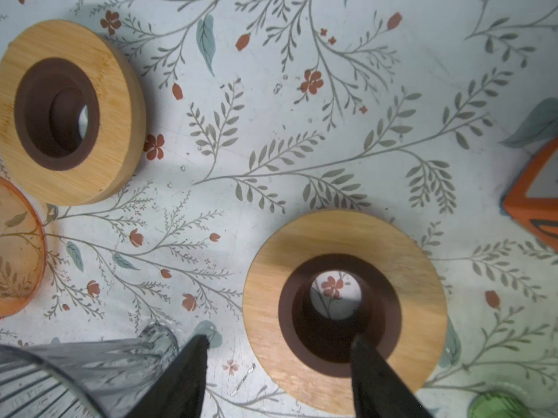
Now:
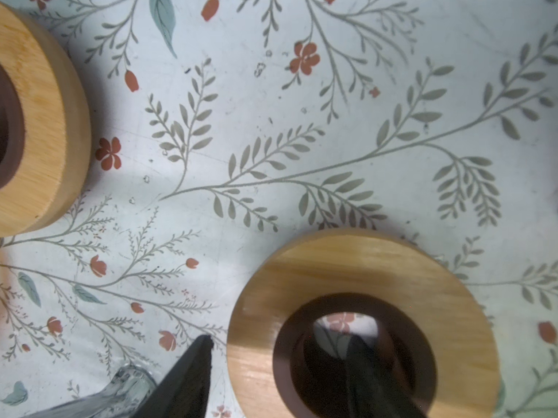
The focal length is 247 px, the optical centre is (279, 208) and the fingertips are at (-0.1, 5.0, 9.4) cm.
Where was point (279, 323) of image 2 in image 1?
[284, 277]
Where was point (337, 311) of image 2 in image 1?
[329, 269]
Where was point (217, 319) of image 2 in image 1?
[232, 284]
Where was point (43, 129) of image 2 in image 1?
[113, 123]
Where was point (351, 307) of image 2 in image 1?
[340, 264]
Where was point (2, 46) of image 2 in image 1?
[89, 62]
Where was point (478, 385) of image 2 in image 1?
[432, 326]
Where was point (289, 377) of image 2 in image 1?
[291, 322]
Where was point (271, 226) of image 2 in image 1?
[280, 208]
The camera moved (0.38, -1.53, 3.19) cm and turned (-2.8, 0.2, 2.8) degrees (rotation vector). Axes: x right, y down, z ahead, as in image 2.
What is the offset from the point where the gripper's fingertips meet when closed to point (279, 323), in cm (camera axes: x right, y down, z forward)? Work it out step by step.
Same point in image 1: (284, 277)
Lens distortion: small
Corrected for the turn = (284, 277) rotated by (2.8, -0.2, -2.8) degrees = (286, 264)
Disparity in y = 264 − 323 = -59 px
Pixels from centre = 264 − 208 = 56 px
Depth = (focal length × move down − pixels from centre × move ahead) / disparity = (247 × (-1.53) − 56 × 3.19) / (-59) = (-377.91 − 178.64) / (-59) = -556.55 / (-59) = 9.4 cm
Right of the camera ≈ 0.0 cm
Down from the camera ≈ 4.1 cm
From the fingertips = (right, down, depth) − fingertips = (0.0, 4.1, 9.4) − (-0.1, 5.0, 9.4) = (0.1, -0.9, 0.0) cm
Would closing now pinch that exact spot? yes
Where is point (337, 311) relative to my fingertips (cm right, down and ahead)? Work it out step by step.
Same point in image 1: (329, 269)
Lens distortion: small
Corrected for the turn = (329, 269) rotated by (2.8, -0.2, -2.8) degrees = (330, 254)
Disparity in y = 254 − 311 = -57 px
Pixels from centre = 254 − 208 = 46 px
Depth = (focal length × move down − pixels from centre × move ahead) / disparity = (247 × (-1.53) − 46 × 3.19) / (-57) = (-377.91 − 146.74) / (-57) = -524.65 / (-57) = 9.2 cm
Right of the camera ≈ 2.1 cm
Down from the camera ≈ 3.6 cm
From the fingertips = (right, down, depth) − fingertips = (2.1, 3.6, 9.2) − (-0.1, 5.0, 9.4) = (2.2, -1.4, -0.2) cm
Would closing now pinch that exact spot? maybe
